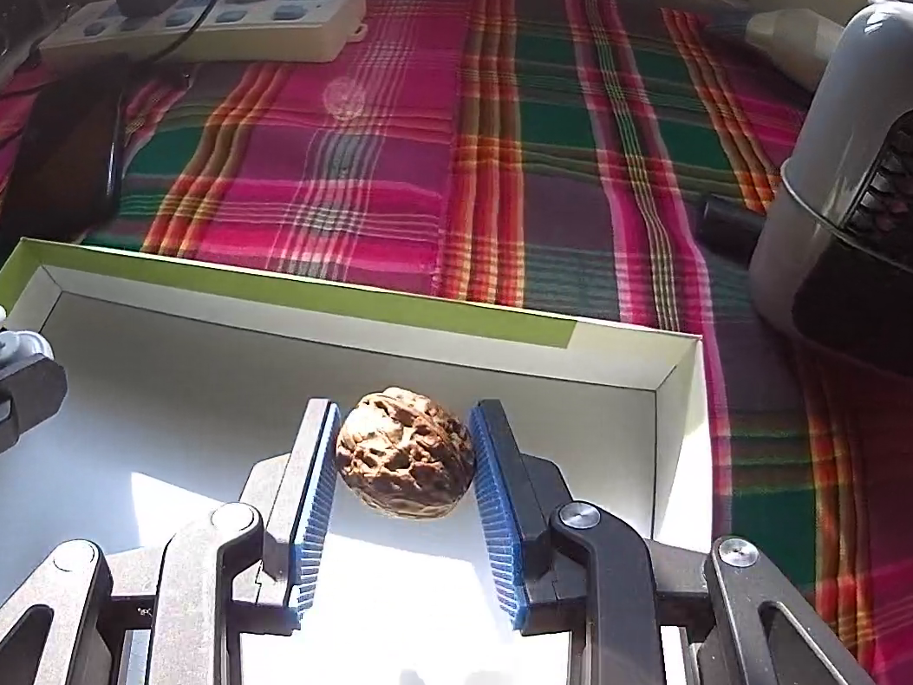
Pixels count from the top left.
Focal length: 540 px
Which is the closer of the two, the plaid cloth or the brown wrinkled walnut?
The brown wrinkled walnut.

Tell me if the brown wrinkled walnut would slide into a 10 millimetres opening without touching the sides. Answer yes or no.
No.

How far does the plaid cloth at [511, 144] sit from the brown wrinkled walnut at [404, 453] in millimeters?
About 173 millimetres.

